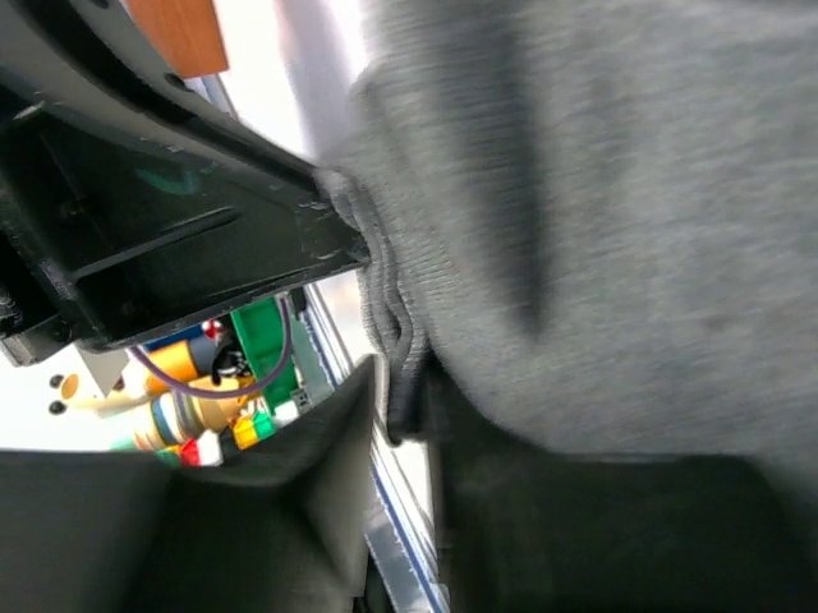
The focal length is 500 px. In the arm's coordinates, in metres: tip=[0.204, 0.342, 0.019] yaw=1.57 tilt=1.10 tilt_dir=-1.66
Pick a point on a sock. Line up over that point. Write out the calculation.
Sock: pixel (614, 217)
Spot straight below the gripper: (424, 357)
Error right in the image ~ 0.049 m
Error up in the image ~ 0.083 m
Image right, in the arm's axes = (cos(yaw), sin(yaw)) = (cos(1.57), sin(1.57)) = (0.001, 1.000)
Image up, in the arm's axes = (-sin(yaw), cos(yaw)) = (-1.000, 0.001)
Move = error right * image right + error up * image up = 0.049 * (0.001, 1.000) + 0.083 * (-1.000, 0.001) = (-0.083, 0.049) m
Target = tip + move = (0.204, 0.342) + (-0.083, 0.049) = (0.121, 0.391) m
Length of the move = sqrt((-0.083)**2 + 0.049**2) = 0.096 m
Lined up before the move (within 0.02 m)? 0.096 >= 0.02, so no
